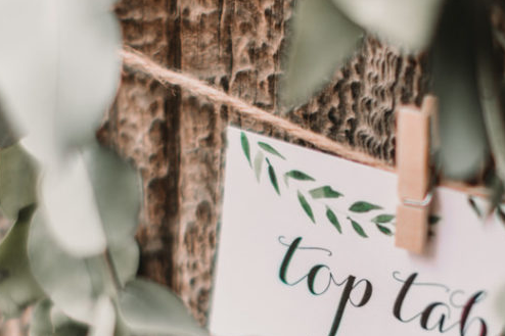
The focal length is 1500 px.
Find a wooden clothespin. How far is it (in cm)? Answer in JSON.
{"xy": [413, 174], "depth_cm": 33.9}
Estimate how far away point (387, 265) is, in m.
0.357
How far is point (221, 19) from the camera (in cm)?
37.1
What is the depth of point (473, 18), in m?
0.315
